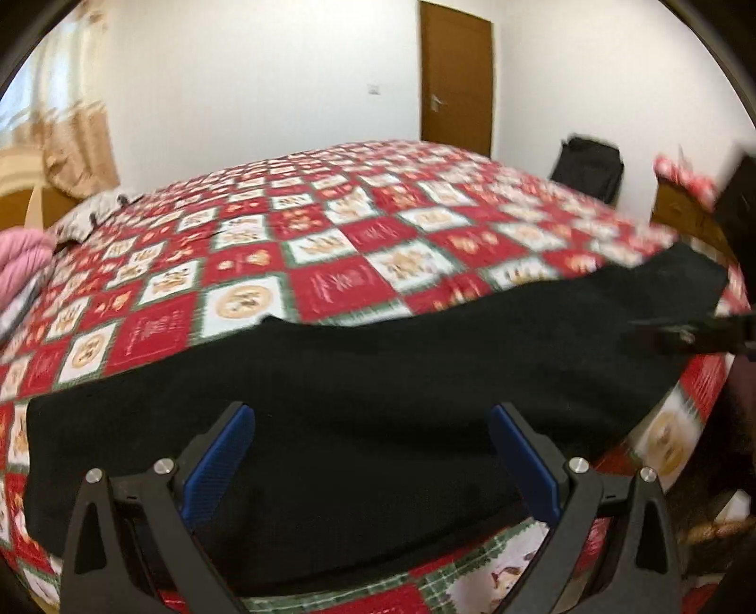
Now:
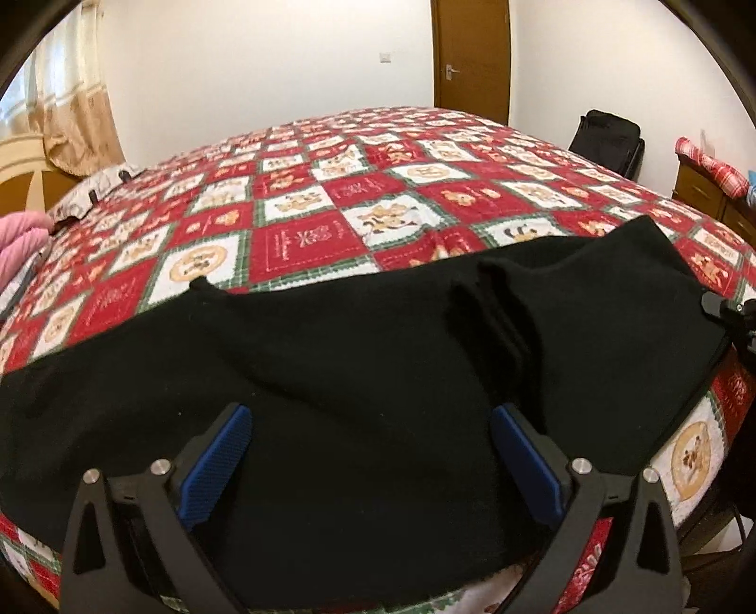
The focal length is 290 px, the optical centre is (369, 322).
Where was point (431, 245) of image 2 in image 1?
[448, 290]
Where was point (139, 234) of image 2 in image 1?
[162, 265]
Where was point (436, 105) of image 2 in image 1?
[423, 138]
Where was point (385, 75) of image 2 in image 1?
[374, 107]
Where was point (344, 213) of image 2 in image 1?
[368, 258]
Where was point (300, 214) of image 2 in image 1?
[327, 257]
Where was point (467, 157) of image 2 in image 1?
[463, 201]
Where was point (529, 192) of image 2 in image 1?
[521, 235]
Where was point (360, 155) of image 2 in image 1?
[367, 198]
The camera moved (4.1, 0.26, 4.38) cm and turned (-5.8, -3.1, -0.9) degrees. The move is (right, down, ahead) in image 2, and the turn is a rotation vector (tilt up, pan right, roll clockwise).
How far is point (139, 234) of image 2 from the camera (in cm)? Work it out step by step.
Same point in image 1: (162, 265)
Lens distortion: too large to triangulate
Depth ~ 28.7 cm
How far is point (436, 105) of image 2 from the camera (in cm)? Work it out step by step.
Same point in image 1: (423, 138)
Lens distortion: too large to triangulate
Depth ~ 197.1 cm
